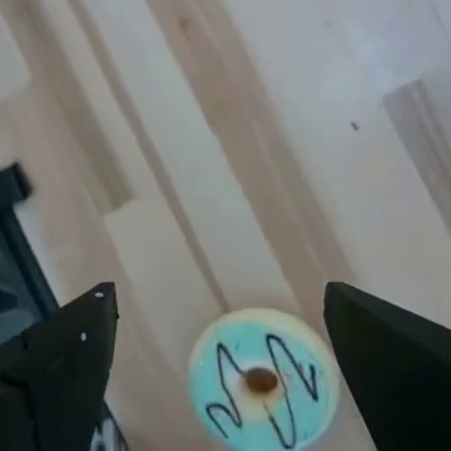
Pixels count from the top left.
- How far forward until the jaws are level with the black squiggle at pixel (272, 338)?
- 0.083 meters in the pointing direction.
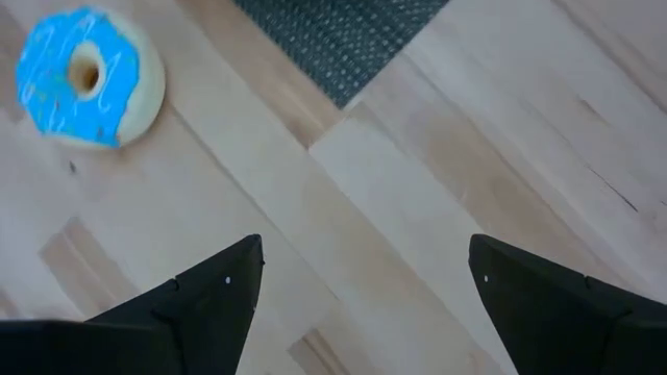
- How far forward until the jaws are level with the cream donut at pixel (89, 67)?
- 0.113 meters in the pointing direction.
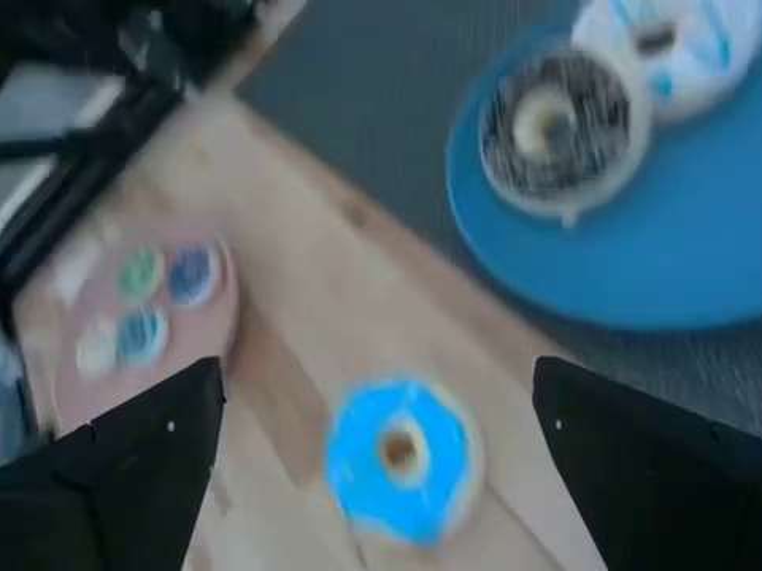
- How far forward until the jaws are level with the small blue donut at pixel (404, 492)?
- 0.097 meters in the pointing direction.
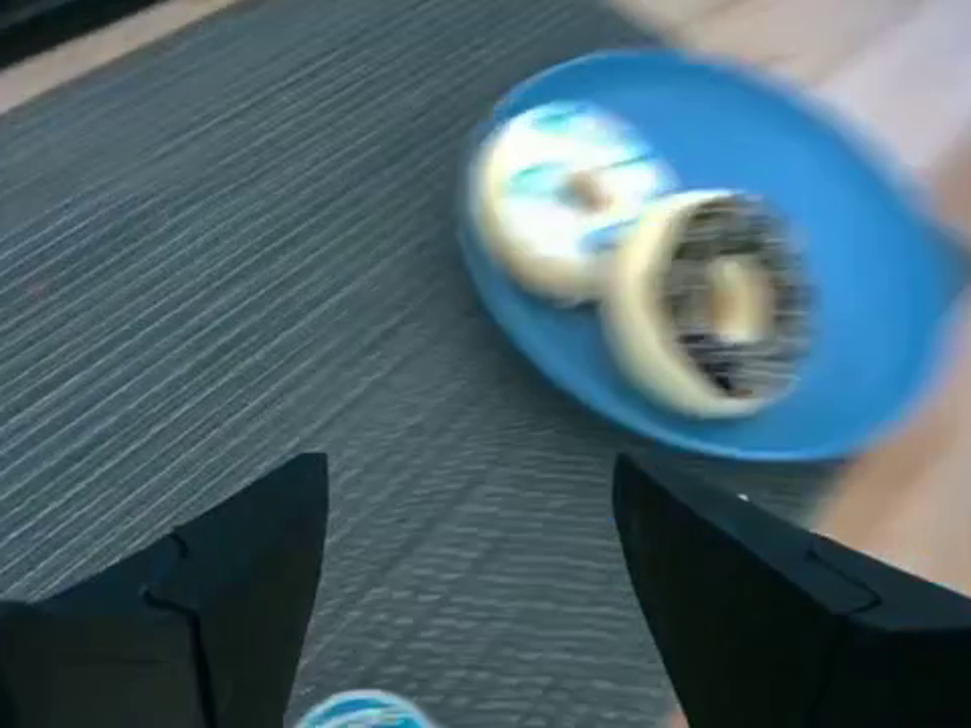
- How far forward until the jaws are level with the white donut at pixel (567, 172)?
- 0.165 meters in the pointing direction.
